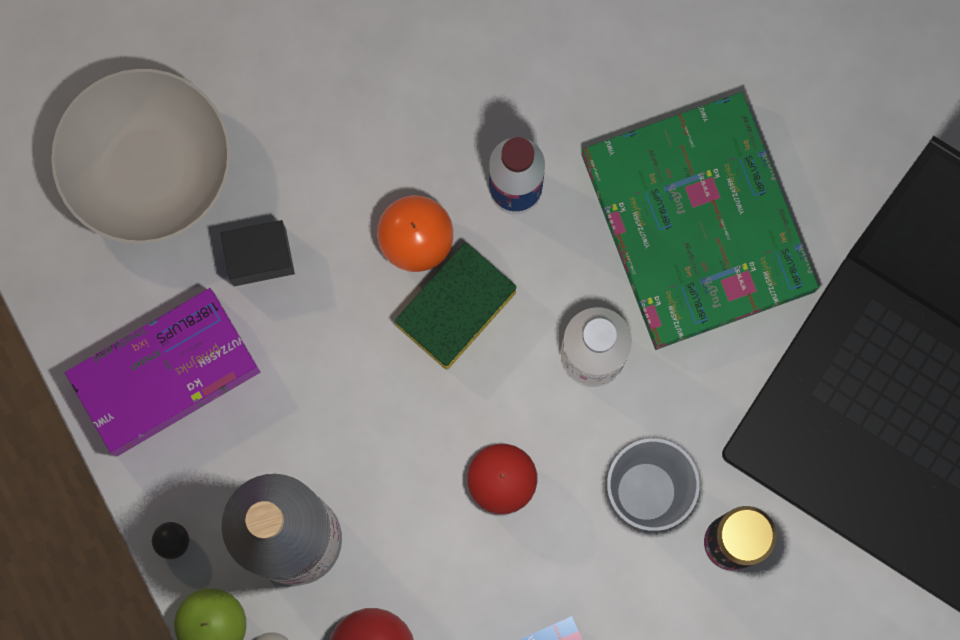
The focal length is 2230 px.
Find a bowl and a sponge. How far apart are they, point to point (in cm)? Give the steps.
Bowl: at (140, 156), depth ≈ 218.5 cm
Sponge: at (456, 306), depth ≈ 213.1 cm
Offset in the image plane ≈ 34.3 cm
Depth offset = 218.5 - 213.1 = 5.4 cm
Total distance = √(offset in the image plane² + depth offset²) = √(34.3² + 5.4²) = 34.7 cm
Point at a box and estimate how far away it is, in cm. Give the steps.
Pixel: (162, 372)
Opposite edges: (89, 415), (235, 330)
Size in pixels = √((235 - 89)² + (415 - 330)²) = 169 px
Physical size ≈ 15.9 cm
Depth = focal length · physical size / size in pixels = 2230 · 15.9 / 169 = 209.8 cm
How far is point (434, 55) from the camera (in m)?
2.20
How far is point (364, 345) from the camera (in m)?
2.16
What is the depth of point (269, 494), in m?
1.87
